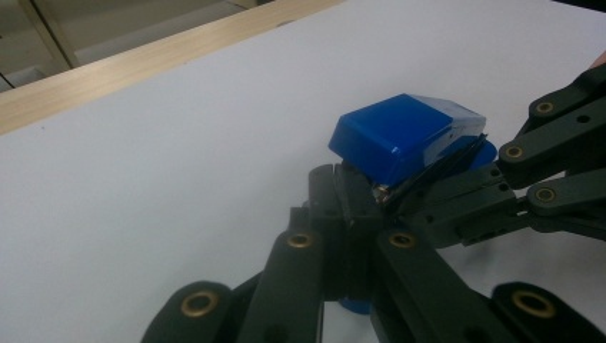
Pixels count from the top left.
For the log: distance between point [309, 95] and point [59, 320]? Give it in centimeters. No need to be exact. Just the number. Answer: 19
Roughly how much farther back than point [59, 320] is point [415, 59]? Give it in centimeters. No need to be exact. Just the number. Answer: 15
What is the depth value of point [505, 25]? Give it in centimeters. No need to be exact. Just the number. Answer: 33
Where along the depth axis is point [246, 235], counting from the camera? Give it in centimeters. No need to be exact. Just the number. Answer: 15
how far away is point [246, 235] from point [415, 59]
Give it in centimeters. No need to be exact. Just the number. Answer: 22
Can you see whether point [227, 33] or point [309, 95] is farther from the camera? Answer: point [227, 33]
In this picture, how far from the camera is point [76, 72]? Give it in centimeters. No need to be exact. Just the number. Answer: 29
